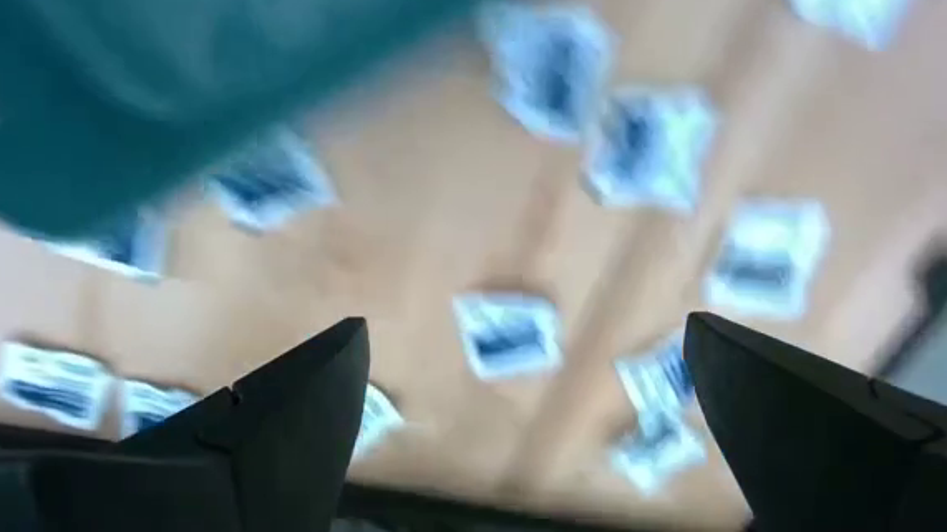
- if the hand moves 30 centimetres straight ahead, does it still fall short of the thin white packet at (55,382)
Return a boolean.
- False
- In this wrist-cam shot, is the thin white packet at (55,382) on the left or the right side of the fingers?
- Left.
